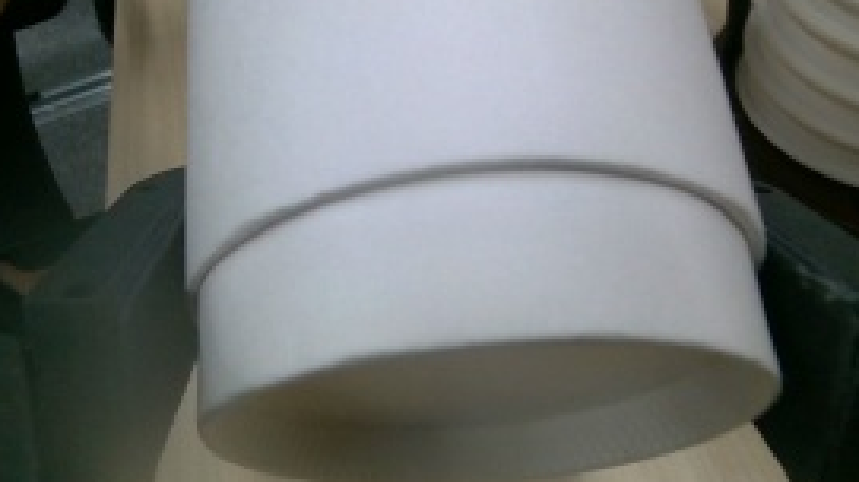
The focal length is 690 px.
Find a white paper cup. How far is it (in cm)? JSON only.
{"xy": [458, 106], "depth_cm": 5.6}
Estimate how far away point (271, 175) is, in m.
0.06
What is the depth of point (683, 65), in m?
0.07
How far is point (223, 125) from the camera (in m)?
0.07
